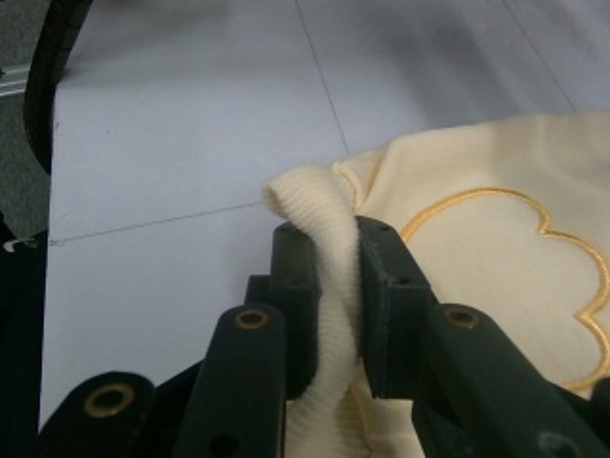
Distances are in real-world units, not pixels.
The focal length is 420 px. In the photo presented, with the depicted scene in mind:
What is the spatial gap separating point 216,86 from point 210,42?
25 mm

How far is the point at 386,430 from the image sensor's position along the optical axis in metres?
0.09

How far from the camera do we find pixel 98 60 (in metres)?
0.17

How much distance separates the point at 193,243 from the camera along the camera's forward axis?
13.6 cm

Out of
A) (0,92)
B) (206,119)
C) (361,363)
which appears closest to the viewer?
(361,363)

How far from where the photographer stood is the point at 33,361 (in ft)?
0.63

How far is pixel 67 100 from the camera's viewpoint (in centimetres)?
15.9

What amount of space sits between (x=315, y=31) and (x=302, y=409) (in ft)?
0.51

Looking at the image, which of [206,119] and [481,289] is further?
[206,119]

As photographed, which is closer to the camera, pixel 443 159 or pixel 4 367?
pixel 443 159

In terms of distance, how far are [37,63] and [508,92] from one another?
186 mm

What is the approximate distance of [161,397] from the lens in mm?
61

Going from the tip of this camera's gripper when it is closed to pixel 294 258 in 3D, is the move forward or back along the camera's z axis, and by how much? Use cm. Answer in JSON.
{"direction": "back", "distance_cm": 2.4}

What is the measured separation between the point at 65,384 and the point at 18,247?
17.7 centimetres

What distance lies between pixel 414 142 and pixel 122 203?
100 millimetres

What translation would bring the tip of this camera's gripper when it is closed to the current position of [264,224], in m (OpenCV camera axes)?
(-0.019, -0.010, 0.027)

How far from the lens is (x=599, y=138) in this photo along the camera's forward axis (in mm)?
146

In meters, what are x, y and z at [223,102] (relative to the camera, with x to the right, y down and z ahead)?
(-0.032, -0.050, 0.161)

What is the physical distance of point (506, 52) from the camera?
0.584ft

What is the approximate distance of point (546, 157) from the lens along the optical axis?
14.4cm

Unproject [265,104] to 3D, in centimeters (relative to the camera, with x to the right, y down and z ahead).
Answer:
(-1.5, -4.9, 16.2)

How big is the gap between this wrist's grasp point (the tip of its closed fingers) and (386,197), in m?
0.03

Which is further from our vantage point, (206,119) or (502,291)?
(206,119)

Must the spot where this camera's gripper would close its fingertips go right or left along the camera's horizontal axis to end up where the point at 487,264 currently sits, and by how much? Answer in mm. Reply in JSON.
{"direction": "right", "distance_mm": 50}

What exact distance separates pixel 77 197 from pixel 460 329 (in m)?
0.13

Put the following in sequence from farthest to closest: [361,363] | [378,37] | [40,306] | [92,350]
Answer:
[40,306] > [378,37] > [92,350] > [361,363]

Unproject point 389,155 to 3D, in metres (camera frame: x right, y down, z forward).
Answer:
(0.027, -0.023, 0.131)
